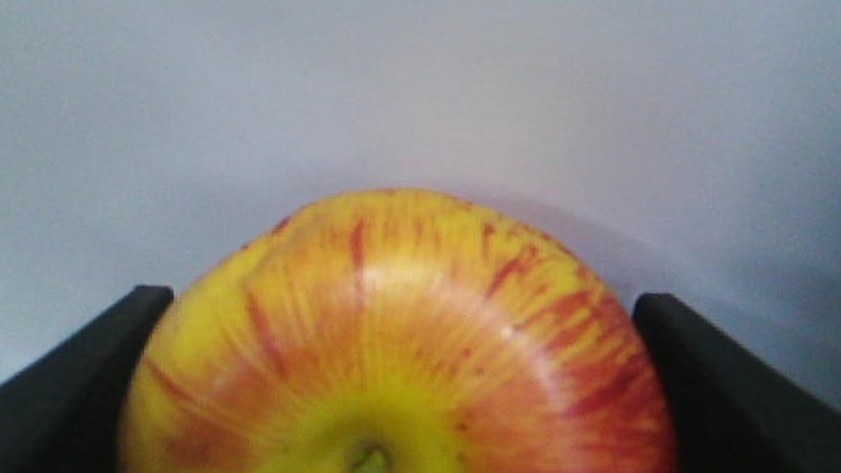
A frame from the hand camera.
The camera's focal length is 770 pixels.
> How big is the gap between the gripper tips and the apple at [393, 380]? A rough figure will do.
0.03 metres
